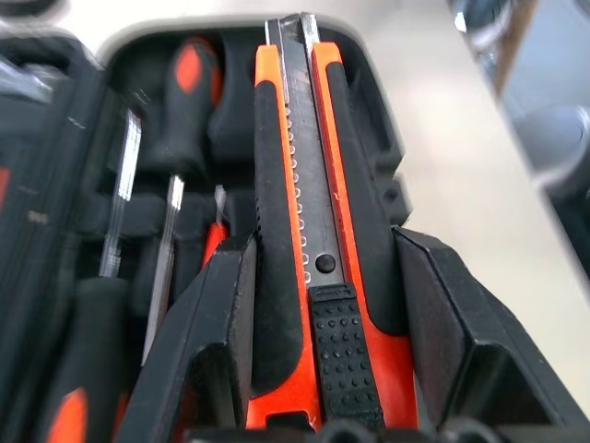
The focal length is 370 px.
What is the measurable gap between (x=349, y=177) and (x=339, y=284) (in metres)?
0.03

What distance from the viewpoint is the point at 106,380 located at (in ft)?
0.40

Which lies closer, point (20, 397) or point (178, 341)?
point (178, 341)

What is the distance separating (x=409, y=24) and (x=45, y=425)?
281 mm

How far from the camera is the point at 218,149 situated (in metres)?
0.17

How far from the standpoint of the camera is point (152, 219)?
0.15m

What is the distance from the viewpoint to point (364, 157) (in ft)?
0.35

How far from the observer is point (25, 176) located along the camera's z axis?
157mm

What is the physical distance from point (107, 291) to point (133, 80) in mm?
125

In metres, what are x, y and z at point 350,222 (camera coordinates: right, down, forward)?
(0.015, 0.000, 0.094)

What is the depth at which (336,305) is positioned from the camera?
0.08 m

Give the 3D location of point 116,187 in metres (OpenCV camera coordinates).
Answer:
(-0.081, -0.016, 0.166)

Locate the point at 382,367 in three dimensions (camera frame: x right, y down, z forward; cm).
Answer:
(1.8, 3.0, 7.6)

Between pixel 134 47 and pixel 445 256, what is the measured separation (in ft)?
0.66

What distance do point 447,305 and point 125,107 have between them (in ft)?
0.62

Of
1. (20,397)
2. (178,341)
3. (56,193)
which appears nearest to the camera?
(178,341)

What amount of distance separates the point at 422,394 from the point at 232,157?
131 mm

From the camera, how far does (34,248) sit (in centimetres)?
14.0

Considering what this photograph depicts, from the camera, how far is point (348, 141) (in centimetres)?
10.7

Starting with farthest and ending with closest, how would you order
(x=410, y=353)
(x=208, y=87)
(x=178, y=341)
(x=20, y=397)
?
(x=208, y=87) > (x=20, y=397) > (x=410, y=353) > (x=178, y=341)

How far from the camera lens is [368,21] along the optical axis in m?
0.24

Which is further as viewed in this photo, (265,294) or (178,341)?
(265,294)

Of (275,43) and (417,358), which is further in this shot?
(275,43)
